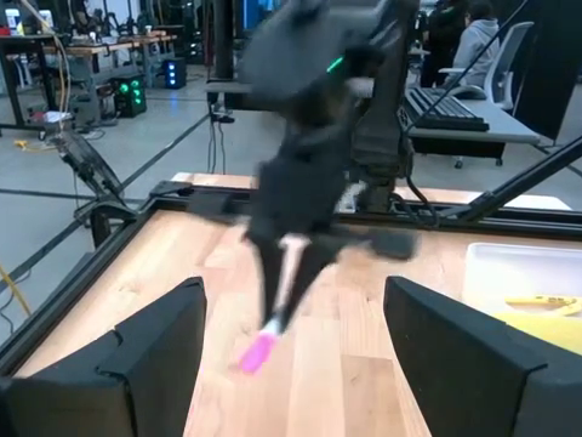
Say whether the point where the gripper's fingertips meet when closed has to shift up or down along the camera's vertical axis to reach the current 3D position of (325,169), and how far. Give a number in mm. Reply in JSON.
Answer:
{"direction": "up", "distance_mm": 53}

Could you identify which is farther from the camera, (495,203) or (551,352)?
(495,203)

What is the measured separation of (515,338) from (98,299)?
0.46 metres

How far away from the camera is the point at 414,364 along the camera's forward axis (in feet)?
0.30

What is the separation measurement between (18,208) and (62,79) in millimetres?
1982

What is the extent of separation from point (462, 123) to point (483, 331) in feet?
3.14

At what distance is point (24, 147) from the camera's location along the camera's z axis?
11.637 feet

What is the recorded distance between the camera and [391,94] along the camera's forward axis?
0.54m

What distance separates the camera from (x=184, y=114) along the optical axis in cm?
478.8

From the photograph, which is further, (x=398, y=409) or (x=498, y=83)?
(x=498, y=83)

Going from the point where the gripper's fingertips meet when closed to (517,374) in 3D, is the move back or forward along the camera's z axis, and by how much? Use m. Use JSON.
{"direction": "back", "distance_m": 0.048}

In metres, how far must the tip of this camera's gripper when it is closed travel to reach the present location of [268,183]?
0.17

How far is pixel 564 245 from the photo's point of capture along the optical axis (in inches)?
24.17

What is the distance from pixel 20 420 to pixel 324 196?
0.786 ft

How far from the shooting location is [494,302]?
18.65 inches

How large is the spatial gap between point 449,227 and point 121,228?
50.1 cm

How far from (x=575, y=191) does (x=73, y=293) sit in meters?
3.48

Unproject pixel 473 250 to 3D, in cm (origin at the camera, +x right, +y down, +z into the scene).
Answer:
(20.5, 3.6, 46.2)

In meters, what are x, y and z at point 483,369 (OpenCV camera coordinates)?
(0.033, 0.026, 0.070)

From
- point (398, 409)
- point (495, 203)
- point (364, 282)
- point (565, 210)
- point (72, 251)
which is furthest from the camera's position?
point (72, 251)

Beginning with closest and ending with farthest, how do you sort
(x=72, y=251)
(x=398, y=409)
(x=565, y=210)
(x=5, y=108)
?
(x=398, y=409) → (x=565, y=210) → (x=72, y=251) → (x=5, y=108)

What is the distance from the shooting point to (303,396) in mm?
348

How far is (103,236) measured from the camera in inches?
23.03

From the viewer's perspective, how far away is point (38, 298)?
1.69 meters

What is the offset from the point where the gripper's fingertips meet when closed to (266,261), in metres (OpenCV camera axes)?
(-0.020, 0.014, 0.198)

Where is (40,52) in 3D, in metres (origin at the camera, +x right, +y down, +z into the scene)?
(-2.440, -1.617, 3.600)

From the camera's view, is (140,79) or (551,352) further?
(140,79)
